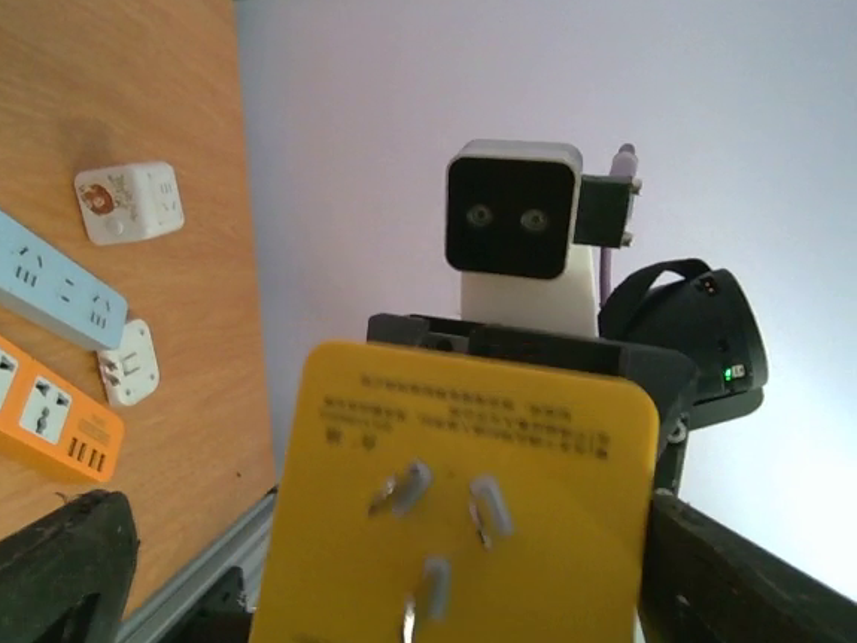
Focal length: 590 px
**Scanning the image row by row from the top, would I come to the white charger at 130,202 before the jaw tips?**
Yes.

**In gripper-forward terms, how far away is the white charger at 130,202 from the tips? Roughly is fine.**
357 mm.

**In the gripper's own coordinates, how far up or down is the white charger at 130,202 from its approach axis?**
Down: 42 mm.

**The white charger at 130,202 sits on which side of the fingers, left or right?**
Left.

